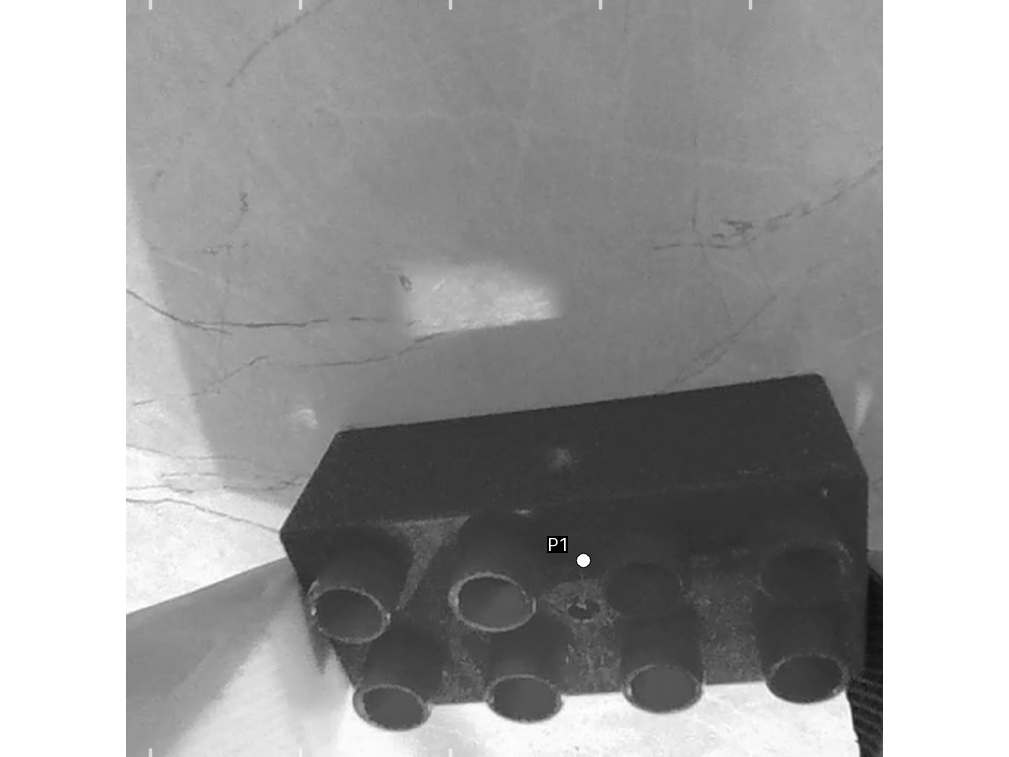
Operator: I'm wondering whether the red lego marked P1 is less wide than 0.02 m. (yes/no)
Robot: No.
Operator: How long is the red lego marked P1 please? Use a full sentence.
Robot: In real life, the red lego marked P1 is about 0.06 m long.
